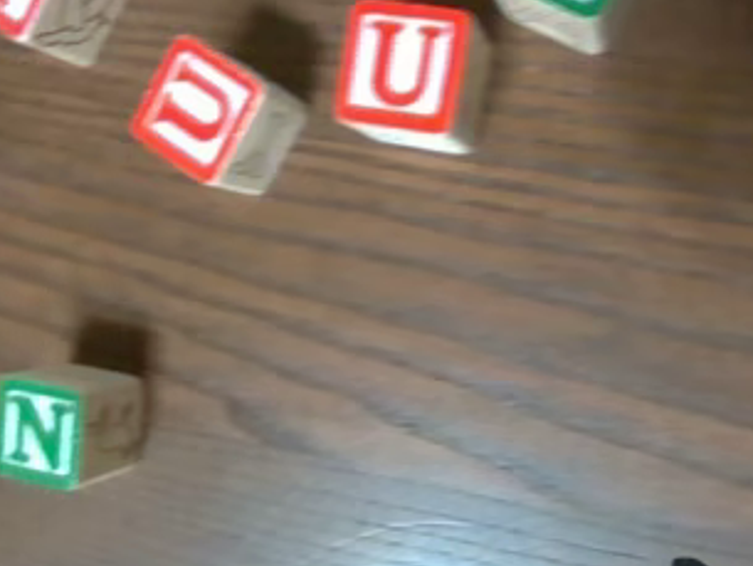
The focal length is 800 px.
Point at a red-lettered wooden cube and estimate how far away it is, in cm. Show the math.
Location: (218, 119)
Endpoints: (152, 85), (283, 158)
Size in pixels = sqrt((283 - 152)^2 + (158 - 85)^2) = 150 px
Real size: about 4.0 cm
Distance = focal length * real size / size in pixels = 800 * 4.0 / 150 = 21.3 cm
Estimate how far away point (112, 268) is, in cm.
25.5
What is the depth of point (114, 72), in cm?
24.9
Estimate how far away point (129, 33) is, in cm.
24.7
